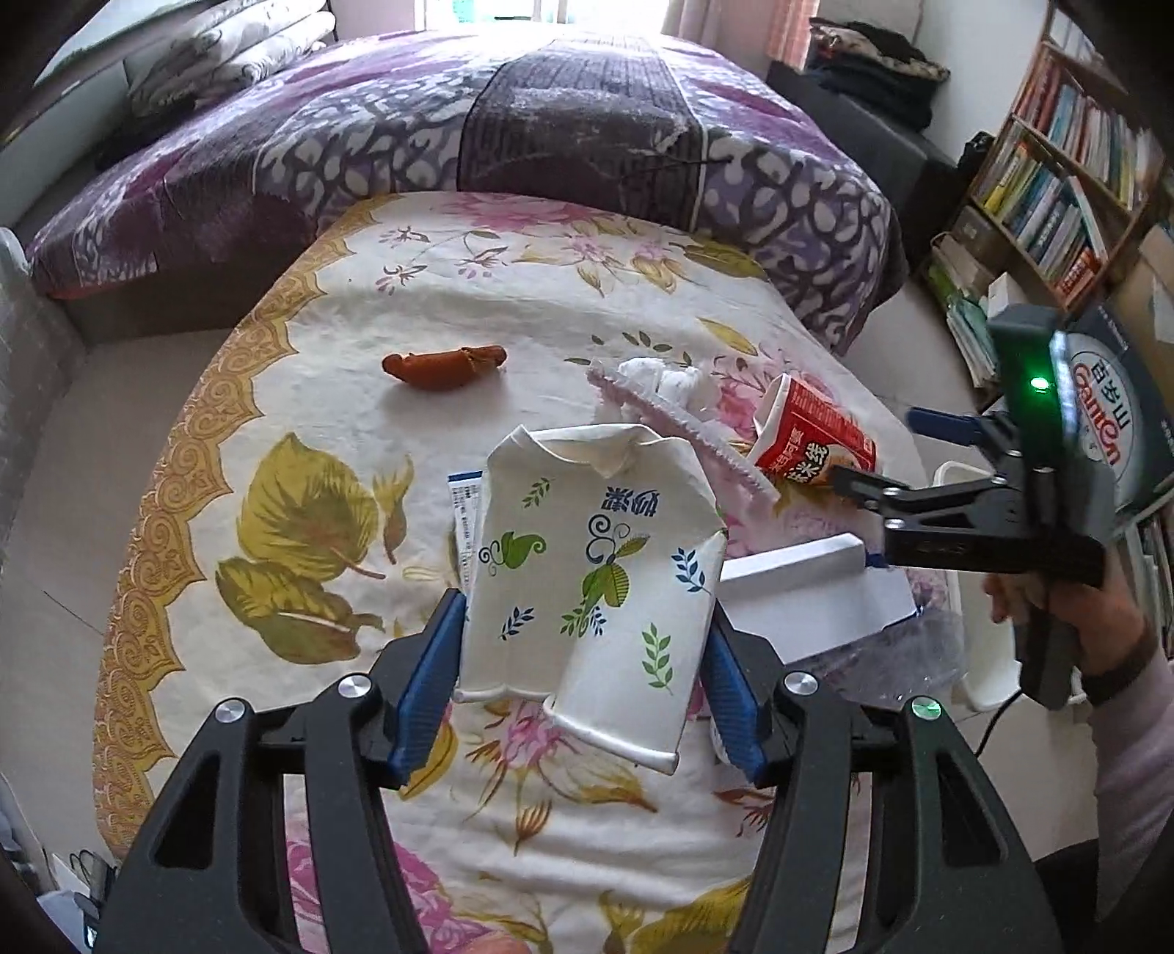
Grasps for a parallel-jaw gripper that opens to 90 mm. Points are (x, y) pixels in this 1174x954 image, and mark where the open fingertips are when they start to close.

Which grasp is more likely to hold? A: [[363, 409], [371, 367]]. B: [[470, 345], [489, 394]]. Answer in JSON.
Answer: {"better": "B", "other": "misses"}

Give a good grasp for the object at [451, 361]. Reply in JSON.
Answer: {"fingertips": [[441, 345], [451, 409]]}

